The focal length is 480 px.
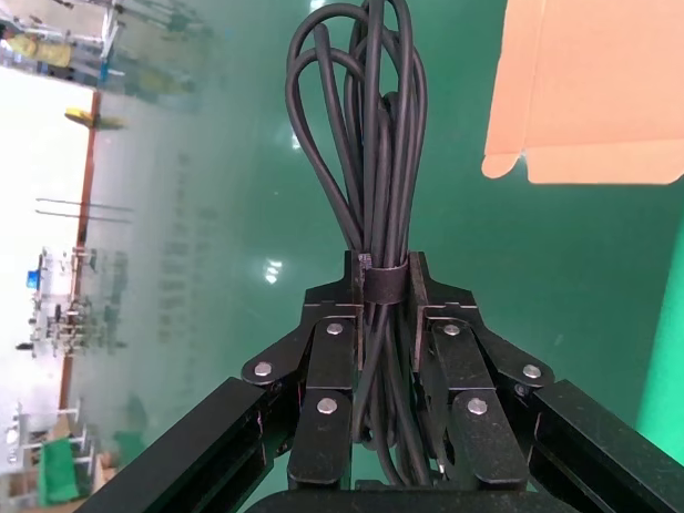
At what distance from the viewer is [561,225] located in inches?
19.98

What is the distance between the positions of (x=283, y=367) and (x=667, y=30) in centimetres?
46.0

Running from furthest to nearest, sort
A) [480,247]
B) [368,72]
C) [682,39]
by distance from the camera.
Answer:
[480,247], [682,39], [368,72]

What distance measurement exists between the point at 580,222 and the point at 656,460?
459 millimetres

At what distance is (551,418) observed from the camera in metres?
0.096

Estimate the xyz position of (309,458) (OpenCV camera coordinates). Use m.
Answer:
(-0.005, 0.035, 0.083)

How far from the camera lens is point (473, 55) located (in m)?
0.607

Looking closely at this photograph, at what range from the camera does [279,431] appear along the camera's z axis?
0.108 metres

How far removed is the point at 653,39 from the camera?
15.89 inches

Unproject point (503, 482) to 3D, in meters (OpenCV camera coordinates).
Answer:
(0.026, 0.036, 0.076)

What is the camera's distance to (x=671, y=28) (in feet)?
1.291

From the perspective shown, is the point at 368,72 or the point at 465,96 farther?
the point at 465,96

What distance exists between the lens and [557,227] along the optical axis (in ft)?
1.680

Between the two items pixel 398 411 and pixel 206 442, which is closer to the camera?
pixel 206 442

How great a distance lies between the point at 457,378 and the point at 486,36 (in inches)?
23.36

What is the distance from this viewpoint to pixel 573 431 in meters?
0.091

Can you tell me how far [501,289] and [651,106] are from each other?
9.69 inches
